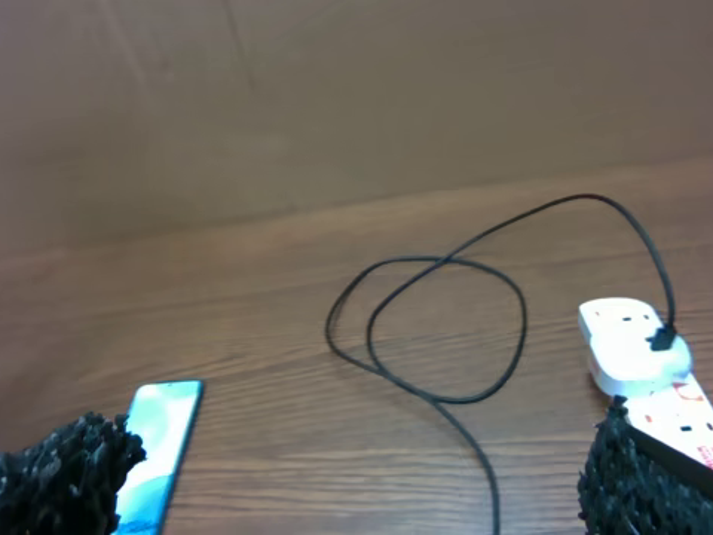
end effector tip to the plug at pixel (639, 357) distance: 35.6 centimetres.
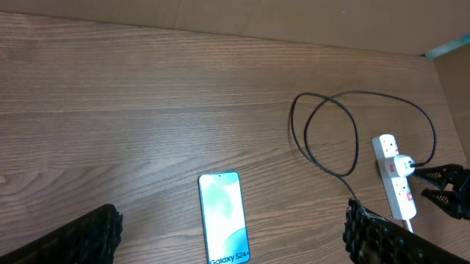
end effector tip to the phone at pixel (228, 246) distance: 35.1 centimetres.
